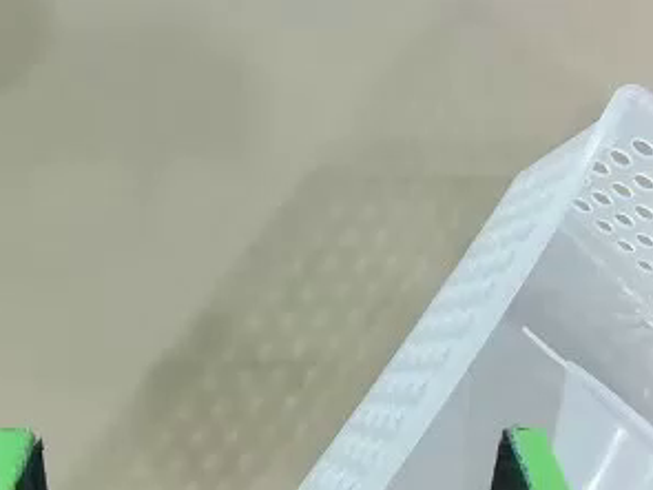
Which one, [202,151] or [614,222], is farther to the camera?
[614,222]

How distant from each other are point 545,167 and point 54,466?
0.629 ft

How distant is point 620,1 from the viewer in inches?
12.63

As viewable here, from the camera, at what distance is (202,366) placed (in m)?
0.259

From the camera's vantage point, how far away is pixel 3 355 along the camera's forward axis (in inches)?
9.52

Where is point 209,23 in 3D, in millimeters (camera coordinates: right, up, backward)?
(-40, 78, -271)

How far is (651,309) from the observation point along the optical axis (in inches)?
12.14

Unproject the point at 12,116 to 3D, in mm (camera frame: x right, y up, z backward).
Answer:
(-104, 43, -250)

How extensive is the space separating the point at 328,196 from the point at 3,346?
0.396 ft

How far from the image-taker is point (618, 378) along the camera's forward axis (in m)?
0.301

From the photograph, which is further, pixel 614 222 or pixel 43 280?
pixel 614 222

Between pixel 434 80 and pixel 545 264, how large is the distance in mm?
81

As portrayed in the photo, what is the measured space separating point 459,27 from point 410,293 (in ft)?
0.339

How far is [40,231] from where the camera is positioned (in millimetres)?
249

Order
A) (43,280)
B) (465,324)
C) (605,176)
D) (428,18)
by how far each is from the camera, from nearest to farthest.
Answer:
(465,324), (43,280), (605,176), (428,18)

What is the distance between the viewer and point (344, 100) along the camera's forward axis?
28.1 centimetres

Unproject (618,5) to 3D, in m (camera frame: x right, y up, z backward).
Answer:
(0.128, 0.101, -0.320)

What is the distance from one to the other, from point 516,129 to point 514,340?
0.260 feet

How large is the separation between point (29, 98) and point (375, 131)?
121 mm

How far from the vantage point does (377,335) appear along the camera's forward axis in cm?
27.6

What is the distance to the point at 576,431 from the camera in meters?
0.294

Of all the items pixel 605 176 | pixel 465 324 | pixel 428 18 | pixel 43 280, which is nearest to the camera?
pixel 465 324

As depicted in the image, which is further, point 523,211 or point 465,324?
point 523,211
